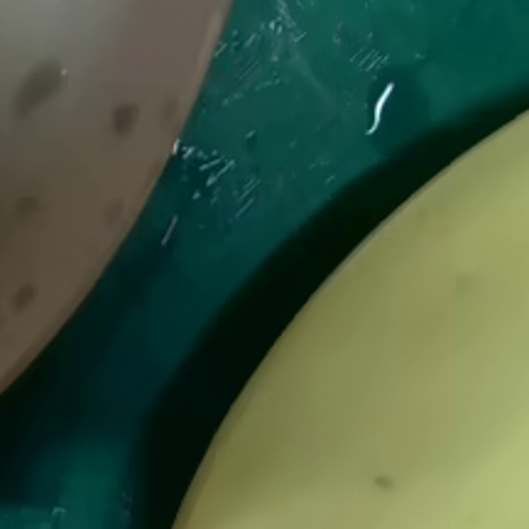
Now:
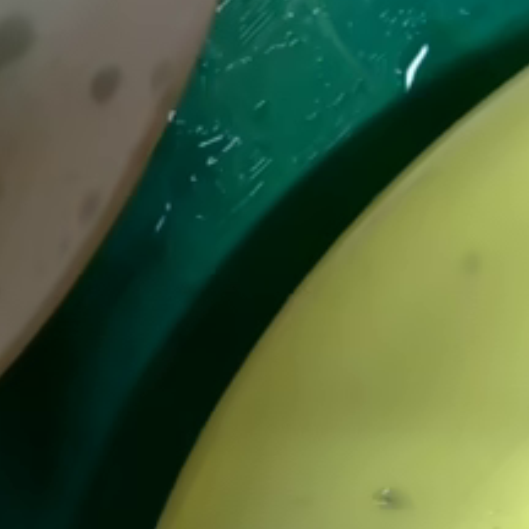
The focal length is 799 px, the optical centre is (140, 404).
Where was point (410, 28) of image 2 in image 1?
[375, 69]
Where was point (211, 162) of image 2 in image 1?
[211, 182]
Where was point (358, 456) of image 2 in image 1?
[340, 433]
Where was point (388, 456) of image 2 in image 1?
[365, 433]
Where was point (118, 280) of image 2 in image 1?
[132, 281]
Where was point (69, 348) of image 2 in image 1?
[91, 340]
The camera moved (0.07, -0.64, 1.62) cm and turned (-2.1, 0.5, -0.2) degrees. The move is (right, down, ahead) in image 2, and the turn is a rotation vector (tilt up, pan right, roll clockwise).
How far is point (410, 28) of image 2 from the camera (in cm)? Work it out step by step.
Same point in image 1: (375, 69)
Lens distortion: small
With the camera's turn undone = (375, 69) rotated by (2.1, -0.5, 0.2) degrees = (372, 36)
Disparity in x = 372 - 410 = -38 px
Pixels from centre = 372 - 140 = 232 px
Depth = (focal length * move right - pixels from centre * move ahead) / disparity = (799 * 0.07 - 232 * 1.62) / (-38) = (55.93 - 375.84) / (-38) = -319.91 / (-38) = 8.4 cm
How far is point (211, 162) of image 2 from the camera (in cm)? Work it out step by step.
Same point in image 1: (211, 182)
Lens distortion: small
With the camera's turn undone = (211, 182) rotated by (2.1, -0.5, 0.2) degrees = (206, 151)
Disparity in y = 151 - 162 = -11 px
Pixels from centre = 151 - 404 = -253 px
Depth = (focal length * move down - pixels from centre * move ahead) / disparity = (799 * (-0.64) - (-253) * 1.62) / (-11) = (-511.36 - (-409.86)) / (-11) = -101.5 / (-11) = 9.2 cm
